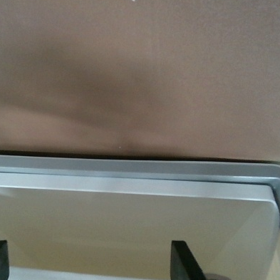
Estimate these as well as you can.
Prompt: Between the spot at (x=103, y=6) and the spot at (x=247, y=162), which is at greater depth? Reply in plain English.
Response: In terms of distance to the camera, between the spot at (x=103, y=6) and the spot at (x=247, y=162) the larger belongs to the spot at (x=247, y=162).

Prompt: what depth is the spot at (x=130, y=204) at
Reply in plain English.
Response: From the lens, the spot at (x=130, y=204) is about 21.4 cm away.

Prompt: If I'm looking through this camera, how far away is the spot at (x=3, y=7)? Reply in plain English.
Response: The z-distance from the camera to the spot at (x=3, y=7) is 12.3 cm.

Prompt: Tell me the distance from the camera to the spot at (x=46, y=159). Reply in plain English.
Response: From where the picture was taken, the spot at (x=46, y=159) is about 21.1 cm away.

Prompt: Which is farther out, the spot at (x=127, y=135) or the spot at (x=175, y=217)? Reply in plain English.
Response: For the spot at (x=127, y=135) versus the spot at (x=175, y=217), the deeper object is the spot at (x=175, y=217).

